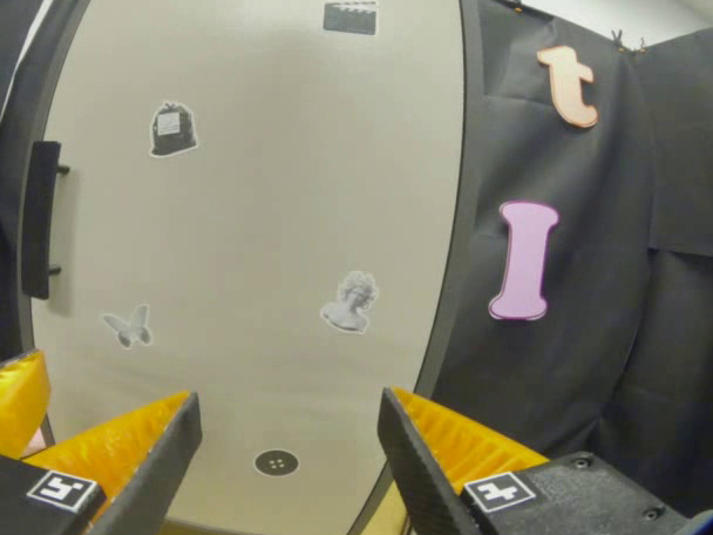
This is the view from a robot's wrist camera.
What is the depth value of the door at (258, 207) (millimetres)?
roughly 291 millimeters
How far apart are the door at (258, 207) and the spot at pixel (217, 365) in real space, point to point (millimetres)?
roughly 164 millimeters
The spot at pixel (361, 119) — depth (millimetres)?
roughly 285 millimeters
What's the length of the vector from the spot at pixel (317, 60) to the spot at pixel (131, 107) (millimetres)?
roughly 173 millimeters
